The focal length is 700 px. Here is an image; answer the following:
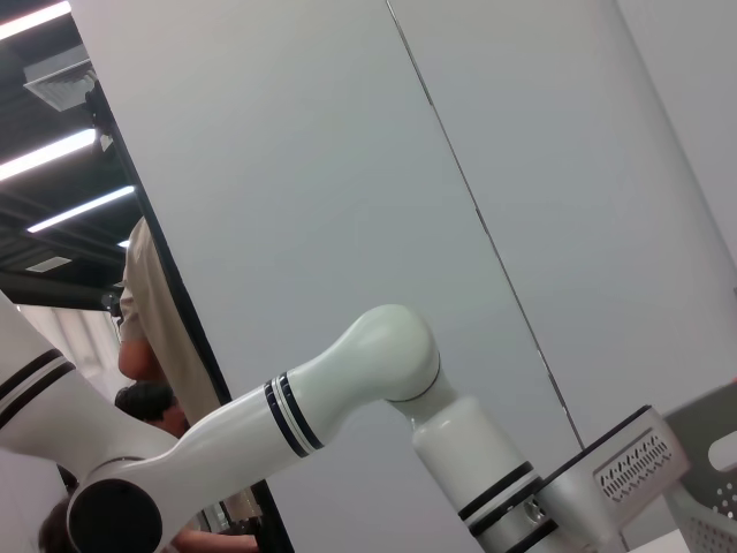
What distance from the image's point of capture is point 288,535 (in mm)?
975

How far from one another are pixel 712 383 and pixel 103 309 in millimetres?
4876

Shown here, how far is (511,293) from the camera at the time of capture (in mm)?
931

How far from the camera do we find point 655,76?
0.891 metres

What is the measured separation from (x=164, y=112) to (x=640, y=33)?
0.649 metres

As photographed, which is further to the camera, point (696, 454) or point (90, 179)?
point (90, 179)

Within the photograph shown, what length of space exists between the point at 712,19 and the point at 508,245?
347 millimetres

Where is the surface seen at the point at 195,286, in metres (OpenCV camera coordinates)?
(-0.257, 0.007, 0.996)

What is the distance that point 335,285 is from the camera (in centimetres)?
96.5

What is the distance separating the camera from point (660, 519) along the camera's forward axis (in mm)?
904

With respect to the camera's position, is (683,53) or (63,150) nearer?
(683,53)

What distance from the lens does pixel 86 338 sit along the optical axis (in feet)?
16.734

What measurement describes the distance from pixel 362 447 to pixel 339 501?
0.082 m

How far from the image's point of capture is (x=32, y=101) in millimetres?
3335

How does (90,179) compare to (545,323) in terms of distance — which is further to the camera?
(90,179)

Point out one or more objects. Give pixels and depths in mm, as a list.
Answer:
- pale grey wall (347, 173): 961 mm

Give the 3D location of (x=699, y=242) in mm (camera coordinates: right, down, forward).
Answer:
(412, -49, 894)

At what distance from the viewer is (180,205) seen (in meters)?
0.999
